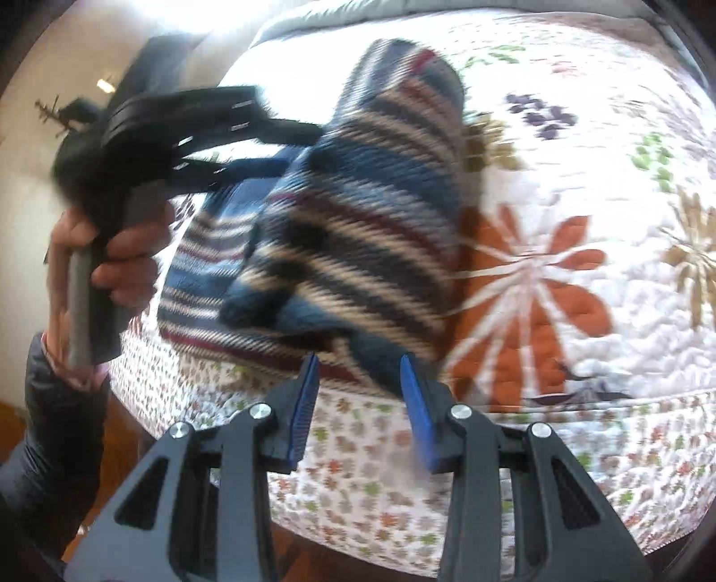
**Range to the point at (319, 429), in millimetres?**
228 millimetres

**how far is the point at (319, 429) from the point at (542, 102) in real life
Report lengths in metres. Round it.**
0.43 metres

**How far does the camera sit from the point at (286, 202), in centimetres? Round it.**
16 centimetres

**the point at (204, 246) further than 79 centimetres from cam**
No

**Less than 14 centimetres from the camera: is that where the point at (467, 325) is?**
No

